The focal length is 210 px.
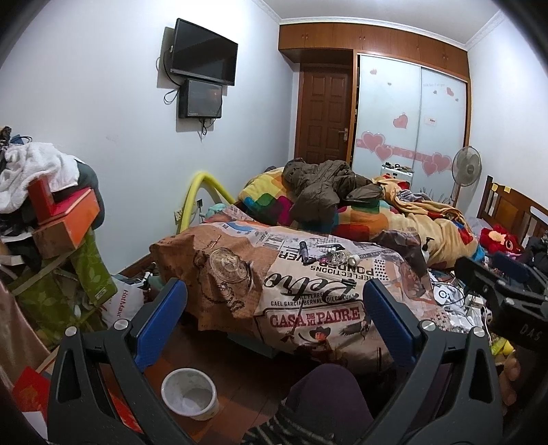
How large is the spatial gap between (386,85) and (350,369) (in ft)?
8.760

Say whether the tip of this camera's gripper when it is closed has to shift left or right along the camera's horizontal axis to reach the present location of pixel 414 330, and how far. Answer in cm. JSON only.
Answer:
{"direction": "right", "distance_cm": 6.0}

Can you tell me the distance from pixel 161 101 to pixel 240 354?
58.92 inches

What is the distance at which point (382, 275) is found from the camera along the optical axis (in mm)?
612

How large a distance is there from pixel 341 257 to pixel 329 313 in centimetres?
22.6

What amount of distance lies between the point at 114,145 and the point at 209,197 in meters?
0.989

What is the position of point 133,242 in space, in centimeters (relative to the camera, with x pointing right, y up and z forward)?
(-91.2, -13.9, 113.1)

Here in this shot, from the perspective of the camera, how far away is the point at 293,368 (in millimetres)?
739

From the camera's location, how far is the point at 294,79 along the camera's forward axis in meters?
2.766

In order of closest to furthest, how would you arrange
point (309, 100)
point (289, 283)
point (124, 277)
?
point (289, 283) → point (124, 277) → point (309, 100)

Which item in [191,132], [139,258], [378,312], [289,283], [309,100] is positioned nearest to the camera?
[378,312]

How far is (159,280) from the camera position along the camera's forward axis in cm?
96.5

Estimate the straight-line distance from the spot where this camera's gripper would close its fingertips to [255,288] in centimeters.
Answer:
50.4

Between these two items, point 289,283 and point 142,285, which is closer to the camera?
point 289,283

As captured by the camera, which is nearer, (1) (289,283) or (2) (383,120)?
(1) (289,283)

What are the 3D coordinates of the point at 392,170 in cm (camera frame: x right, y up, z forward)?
(121.4, 51.3, 188.2)

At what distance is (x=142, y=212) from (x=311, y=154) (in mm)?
2649

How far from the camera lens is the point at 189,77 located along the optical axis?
3.606 ft

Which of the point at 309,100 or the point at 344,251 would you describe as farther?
the point at 309,100

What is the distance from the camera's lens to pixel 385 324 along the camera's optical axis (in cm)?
8.3

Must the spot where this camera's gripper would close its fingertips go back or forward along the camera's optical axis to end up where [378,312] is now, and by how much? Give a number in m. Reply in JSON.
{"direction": "back", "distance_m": 0.040}

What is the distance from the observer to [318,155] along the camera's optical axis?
312.3 cm

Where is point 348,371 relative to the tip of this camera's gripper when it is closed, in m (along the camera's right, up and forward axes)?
(0.158, -0.287, 0.211)

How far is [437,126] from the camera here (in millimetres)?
1749

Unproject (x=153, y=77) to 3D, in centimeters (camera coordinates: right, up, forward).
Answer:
(-74.8, 88.9, 91.3)

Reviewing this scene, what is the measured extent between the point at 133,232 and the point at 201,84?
111.9 cm

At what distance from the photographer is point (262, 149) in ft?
8.011
